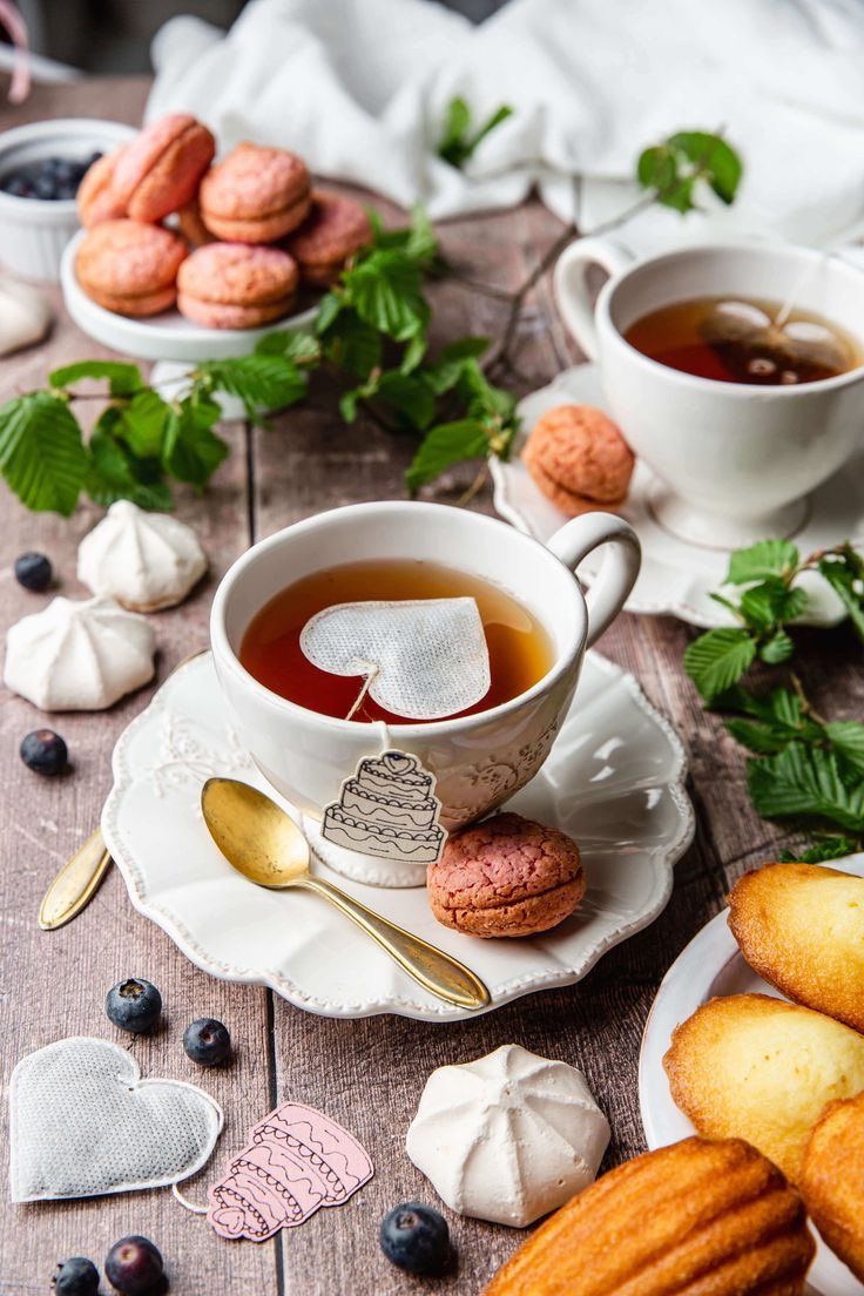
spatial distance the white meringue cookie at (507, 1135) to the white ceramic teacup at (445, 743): 9.8cm
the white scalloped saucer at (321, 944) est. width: 15.4cm
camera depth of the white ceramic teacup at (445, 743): 50.9cm
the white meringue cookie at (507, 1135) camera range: 49.1cm
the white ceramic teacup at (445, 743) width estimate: 8.7cm
